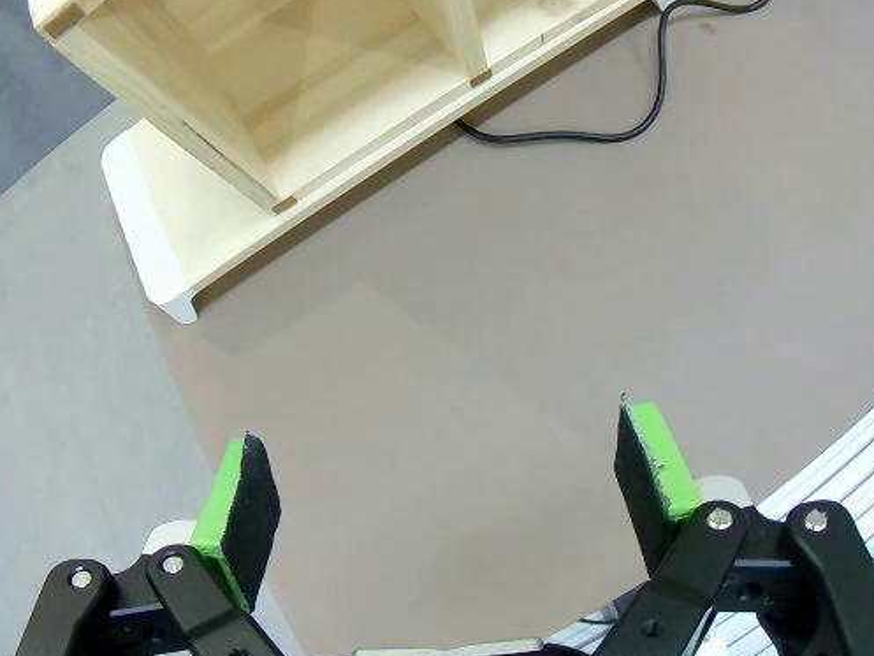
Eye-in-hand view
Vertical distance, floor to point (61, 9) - 34 centimetres.
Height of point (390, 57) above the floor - 7 centimetres.
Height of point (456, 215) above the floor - 0 centimetres.
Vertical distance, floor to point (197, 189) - 6 centimetres.
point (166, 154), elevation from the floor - 6 centimetres.
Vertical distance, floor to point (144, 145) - 6 centimetres.
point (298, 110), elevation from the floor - 7 centimetres.
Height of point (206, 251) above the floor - 6 centimetres.
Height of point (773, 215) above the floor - 0 centimetres.
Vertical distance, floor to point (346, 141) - 7 centimetres.
